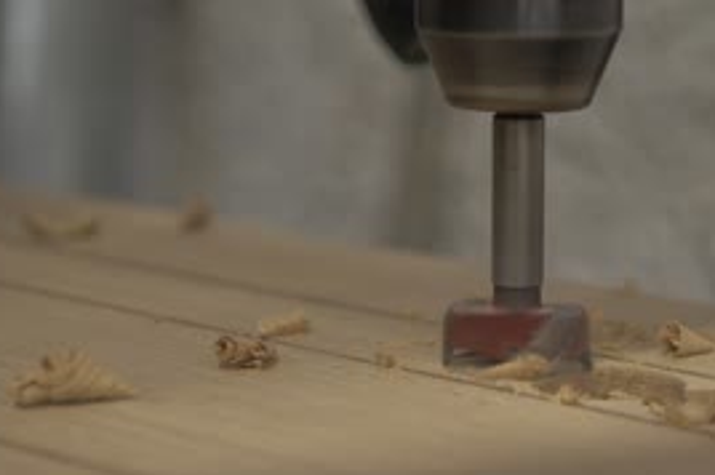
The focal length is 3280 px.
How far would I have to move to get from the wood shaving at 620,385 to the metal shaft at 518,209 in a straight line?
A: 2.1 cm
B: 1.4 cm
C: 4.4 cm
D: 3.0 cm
C
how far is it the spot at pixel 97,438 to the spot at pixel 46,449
1.3 cm.
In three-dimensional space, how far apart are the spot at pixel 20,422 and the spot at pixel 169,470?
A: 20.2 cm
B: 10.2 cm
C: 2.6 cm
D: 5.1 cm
D
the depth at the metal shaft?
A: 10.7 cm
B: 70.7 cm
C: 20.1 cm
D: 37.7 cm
B
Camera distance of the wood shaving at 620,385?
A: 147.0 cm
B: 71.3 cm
B
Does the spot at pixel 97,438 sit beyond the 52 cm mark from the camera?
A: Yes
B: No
A
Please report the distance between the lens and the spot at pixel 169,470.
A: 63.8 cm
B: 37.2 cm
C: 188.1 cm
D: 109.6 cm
A
